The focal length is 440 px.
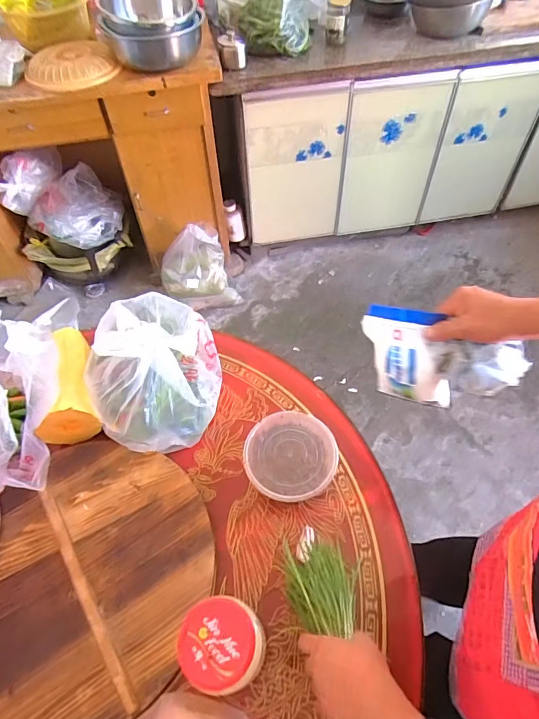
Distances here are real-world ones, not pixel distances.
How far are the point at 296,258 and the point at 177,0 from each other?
1.004m

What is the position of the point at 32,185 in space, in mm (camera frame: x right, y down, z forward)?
(-858, -629, 1565)

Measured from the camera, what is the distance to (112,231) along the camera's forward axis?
1.624 metres

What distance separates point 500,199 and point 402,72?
843 millimetres

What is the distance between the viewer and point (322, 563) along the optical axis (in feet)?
1.956

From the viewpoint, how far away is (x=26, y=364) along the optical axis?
609 mm

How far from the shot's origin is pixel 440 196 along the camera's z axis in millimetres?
1843

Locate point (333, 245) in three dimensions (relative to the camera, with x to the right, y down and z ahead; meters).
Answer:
(0.287, -0.511, 1.942)

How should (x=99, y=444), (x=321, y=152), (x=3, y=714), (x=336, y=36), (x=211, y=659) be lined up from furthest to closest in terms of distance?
(x=321, y=152), (x=336, y=36), (x=99, y=444), (x=3, y=714), (x=211, y=659)

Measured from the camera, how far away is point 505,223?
2.035 m

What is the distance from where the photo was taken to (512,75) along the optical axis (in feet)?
4.757

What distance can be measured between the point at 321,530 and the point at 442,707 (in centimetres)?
45.4

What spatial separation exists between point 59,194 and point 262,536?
1420 millimetres

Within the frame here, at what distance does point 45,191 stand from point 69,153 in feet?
0.539

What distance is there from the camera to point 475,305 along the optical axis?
484mm

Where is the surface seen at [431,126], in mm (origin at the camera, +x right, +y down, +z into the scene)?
(590, -848, 1578)

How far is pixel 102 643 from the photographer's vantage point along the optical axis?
0.574 metres

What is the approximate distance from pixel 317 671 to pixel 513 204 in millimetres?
2096

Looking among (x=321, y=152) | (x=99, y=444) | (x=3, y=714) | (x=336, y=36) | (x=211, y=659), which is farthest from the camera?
(x=321, y=152)

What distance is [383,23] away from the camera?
149.1cm

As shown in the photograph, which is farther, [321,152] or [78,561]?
[321,152]

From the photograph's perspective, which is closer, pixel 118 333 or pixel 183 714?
pixel 183 714

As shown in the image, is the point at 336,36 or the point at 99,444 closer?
the point at 99,444
